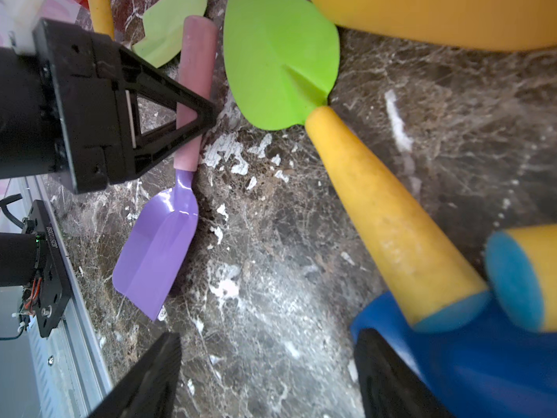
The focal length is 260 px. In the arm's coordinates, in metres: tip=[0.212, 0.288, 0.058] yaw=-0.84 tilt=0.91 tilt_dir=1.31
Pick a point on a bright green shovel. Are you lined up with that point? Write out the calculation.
Bright green shovel: at (280, 54)
Where the gripper would land if it went straight down: (319, 326)
Error right in the picture ≈ -0.007 m
Error up in the picture ≈ 0.141 m
Picture right, in the arm's axes = (cos(yaw), sin(yaw)) = (cos(-0.84), sin(-0.84)) = (0.667, -0.745)
Picture up, in the arm's axes = (-sin(yaw), cos(yaw)) = (0.745, 0.667)
Move = error right × picture right + error up × picture up = -0.007 × (0.667, -0.745) + 0.141 × (0.745, 0.667) = (0.100, 0.099) m
Target = tip + move = (0.212, 0.288) + (0.100, 0.099) = (0.312, 0.387) m
Distance to move = √(0.100² + 0.099²) = 0.141 m
Lined up (within 0.02 m)? 0.141 ≥ 0.02, so no
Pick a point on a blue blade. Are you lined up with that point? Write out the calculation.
Blue blade: at (499, 368)
Where the gripper would land if it went straight down: (319, 326)
Error right in the picture ≈ 0.068 m
Error up in the picture ≈ -0.003 m
Picture right, in the arm's axes = (cos(yaw), sin(yaw)) = (cos(-0.84), sin(-0.84)) = (0.667, -0.745)
Picture up, in the arm's axes = (-sin(yaw), cos(yaw)) = (0.745, 0.667)
Move = error right × picture right + error up × picture up = 0.068 × (0.667, -0.745) + (-0.003) × (0.745, 0.667) = (0.043, -0.053) m
Target = tip + move = (0.212, 0.288) + (0.043, -0.053) = (0.255, 0.235) m
Distance to move = √(0.043² + (-0.053)²) = 0.068 m
Lined up (within 0.02 m)? 0.068 ≥ 0.02, so no
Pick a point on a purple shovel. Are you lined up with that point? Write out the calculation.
Purple shovel: at (159, 246)
Where the gripper would land if it went straight down: (319, 326)
Error right in the picture ≈ -0.118 m
Error up in the picture ≈ 0.041 m
Picture right, in the arm's axes = (cos(yaw), sin(yaw)) = (cos(-0.84), sin(-0.84)) = (0.667, -0.745)
Picture up, in the arm's axes = (-sin(yaw), cos(yaw)) = (0.745, 0.667)
Move = error right × picture right + error up × picture up = -0.118 × (0.667, -0.745) + 0.041 × (0.745, 0.667) = (-0.048, 0.115) m
Target = tip + move = (0.212, 0.288) + (-0.048, 0.115) = (0.164, 0.403) m
Distance to move = √((-0.048)² + 0.115²) = 0.125 m
Lined up (within 0.02 m)? 0.125 ≥ 0.02, so no
